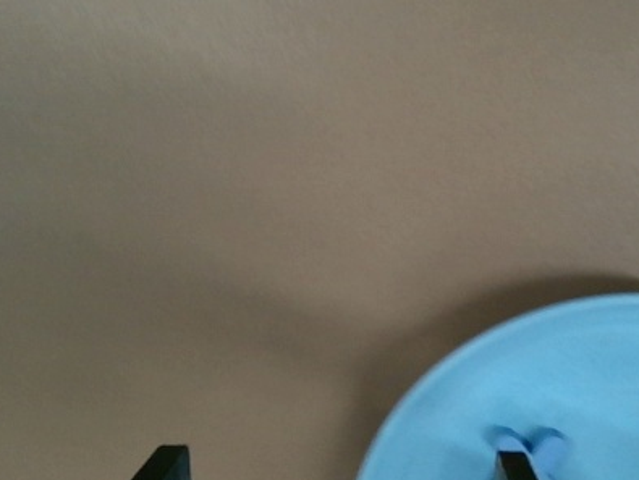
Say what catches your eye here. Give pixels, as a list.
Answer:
- blue letter (531, 453)

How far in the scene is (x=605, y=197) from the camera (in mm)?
214

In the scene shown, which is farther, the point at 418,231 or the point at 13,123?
the point at 13,123

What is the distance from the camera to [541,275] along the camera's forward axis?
223mm

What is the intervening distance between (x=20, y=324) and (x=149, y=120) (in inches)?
4.00

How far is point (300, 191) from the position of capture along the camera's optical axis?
0.776 feet

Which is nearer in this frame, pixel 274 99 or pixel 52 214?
pixel 274 99

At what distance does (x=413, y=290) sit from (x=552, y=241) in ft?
0.177

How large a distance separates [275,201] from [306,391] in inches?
2.99

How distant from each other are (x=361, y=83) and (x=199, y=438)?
155 mm

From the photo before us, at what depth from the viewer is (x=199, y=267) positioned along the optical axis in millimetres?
249

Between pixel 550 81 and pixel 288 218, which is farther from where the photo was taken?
pixel 288 218

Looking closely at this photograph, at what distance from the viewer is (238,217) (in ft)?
0.796

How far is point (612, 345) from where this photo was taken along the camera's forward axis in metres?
0.213

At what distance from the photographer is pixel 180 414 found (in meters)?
0.260

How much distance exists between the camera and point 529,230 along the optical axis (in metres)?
0.222

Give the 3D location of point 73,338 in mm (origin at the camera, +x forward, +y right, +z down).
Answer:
(264, -99, 40)

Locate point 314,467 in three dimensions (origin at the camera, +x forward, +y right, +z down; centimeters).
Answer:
(25.2, -0.2, 9.2)
